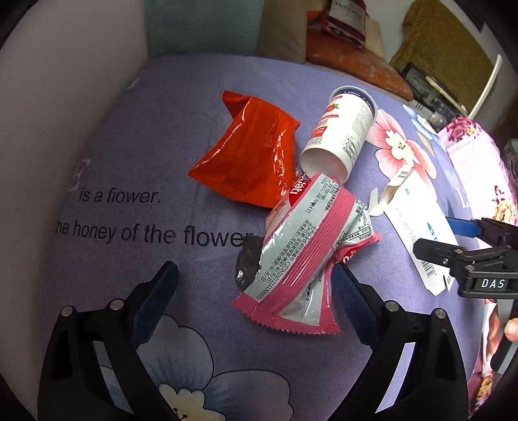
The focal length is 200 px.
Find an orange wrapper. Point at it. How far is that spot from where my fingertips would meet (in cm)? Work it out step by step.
Where the fingertips would meet: pixel (253, 262), depth ≈ 13.1 cm
Orange wrapper: pixel (249, 152), depth ≈ 13.2 cm
Ahead = object depth - fingertip depth = 13.2 - 13.1 = 0.1 cm
Right of the fingertips ≈ -0.2 cm
Down from the fingertips ≈ -7.4 cm
Total distance = √(ahead² + right² + down²) = √(0.1² + (-0.2)² + (-7.4)²) = 7.4 cm
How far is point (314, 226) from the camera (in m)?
0.109
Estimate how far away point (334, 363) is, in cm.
10.3
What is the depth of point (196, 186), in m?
0.150
